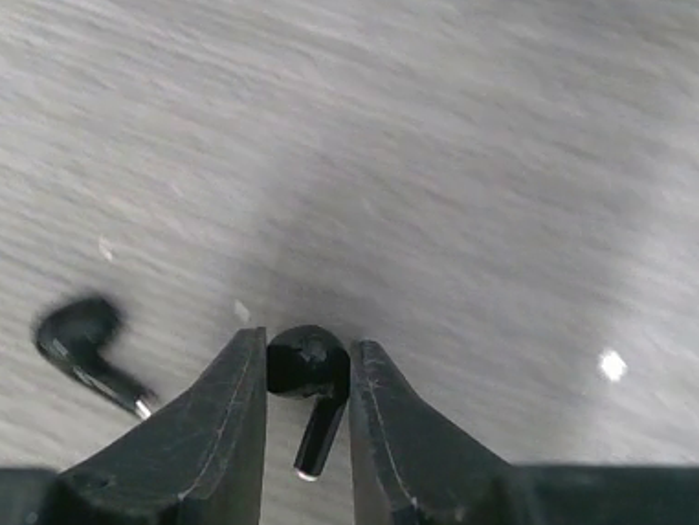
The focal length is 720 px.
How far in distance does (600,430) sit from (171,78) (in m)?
0.120

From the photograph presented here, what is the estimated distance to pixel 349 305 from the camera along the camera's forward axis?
155mm

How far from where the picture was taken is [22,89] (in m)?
0.161

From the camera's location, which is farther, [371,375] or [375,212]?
[375,212]

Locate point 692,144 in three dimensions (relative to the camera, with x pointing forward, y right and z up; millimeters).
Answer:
(151, 71, 24)

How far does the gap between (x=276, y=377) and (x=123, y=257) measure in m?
0.045

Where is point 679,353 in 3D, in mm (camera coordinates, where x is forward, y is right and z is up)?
(150, 68, -19)

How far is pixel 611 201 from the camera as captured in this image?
5.97 inches

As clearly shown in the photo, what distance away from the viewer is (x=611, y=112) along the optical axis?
152mm

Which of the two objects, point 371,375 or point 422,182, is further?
point 422,182

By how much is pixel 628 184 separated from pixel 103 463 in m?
0.118

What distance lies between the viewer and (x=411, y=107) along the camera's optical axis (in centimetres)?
15.5

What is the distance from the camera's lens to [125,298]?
0.521 ft

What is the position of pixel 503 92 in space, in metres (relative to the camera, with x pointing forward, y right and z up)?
(0.153, 0.032, 0.036)

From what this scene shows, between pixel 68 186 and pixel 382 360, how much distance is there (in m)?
0.084

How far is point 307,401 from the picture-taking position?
15.6cm

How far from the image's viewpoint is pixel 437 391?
154mm

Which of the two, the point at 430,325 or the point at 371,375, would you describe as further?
the point at 430,325

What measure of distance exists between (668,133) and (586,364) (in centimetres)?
5.1

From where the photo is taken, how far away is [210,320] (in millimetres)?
157

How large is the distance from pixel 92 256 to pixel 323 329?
0.180 ft
